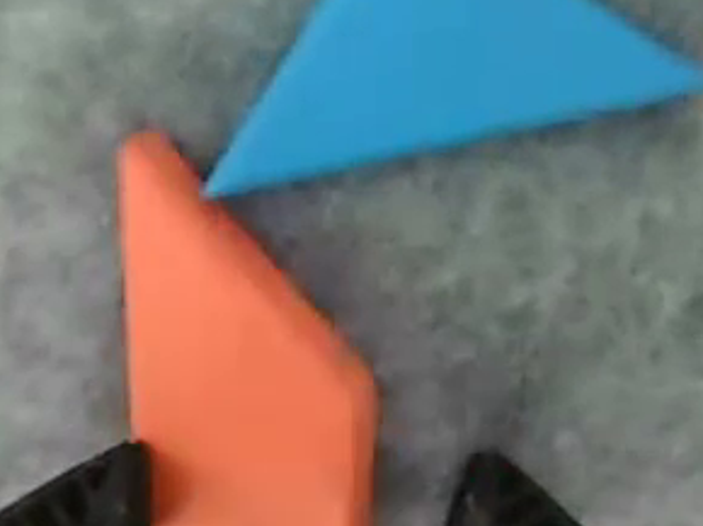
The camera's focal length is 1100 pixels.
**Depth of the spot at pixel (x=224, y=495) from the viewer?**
117 mm

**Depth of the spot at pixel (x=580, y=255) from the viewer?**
120 mm

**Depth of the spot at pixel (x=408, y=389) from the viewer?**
123 mm

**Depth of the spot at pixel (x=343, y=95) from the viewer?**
108 mm

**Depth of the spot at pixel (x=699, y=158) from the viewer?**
119 mm

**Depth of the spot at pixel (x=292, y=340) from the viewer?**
108 mm

